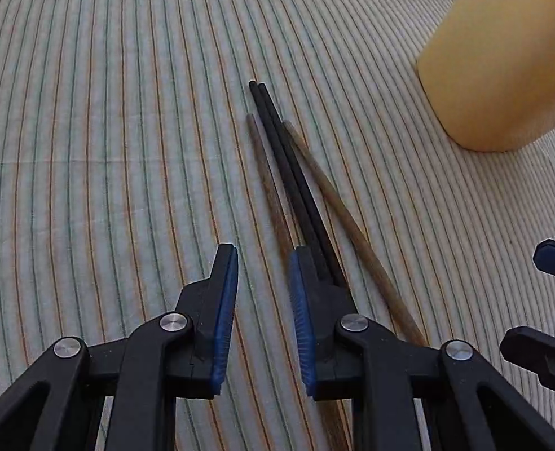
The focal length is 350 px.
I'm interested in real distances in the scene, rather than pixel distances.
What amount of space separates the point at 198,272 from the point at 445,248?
0.454 ft

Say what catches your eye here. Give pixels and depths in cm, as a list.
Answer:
- black chopsticks [286, 150]: 17.1 cm
- brown wooden chopstick [269, 184]: 16.6 cm
- striped cloth [63, 127]: 14.2 cm

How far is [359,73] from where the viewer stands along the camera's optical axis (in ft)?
0.688

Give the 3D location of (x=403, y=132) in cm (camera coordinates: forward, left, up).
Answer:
(20.5, -8.1, 5.6)

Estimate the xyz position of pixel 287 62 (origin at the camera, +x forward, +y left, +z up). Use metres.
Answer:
(0.194, -0.007, 0.098)

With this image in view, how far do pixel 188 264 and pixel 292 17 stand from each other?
0.589ft

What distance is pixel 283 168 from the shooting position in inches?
6.60

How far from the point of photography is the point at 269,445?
130mm

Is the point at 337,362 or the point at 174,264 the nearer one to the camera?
the point at 337,362

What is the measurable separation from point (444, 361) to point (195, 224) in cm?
11.4

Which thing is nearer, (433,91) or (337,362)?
(337,362)

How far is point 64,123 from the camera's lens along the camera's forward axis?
0.466 ft

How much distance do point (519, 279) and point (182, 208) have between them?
0.224 meters

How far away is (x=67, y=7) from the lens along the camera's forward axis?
160mm

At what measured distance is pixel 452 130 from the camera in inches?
8.38

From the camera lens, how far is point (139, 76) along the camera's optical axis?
0.532 feet

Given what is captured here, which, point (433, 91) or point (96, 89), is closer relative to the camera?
point (96, 89)

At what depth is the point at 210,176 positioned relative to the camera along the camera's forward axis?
0.159m
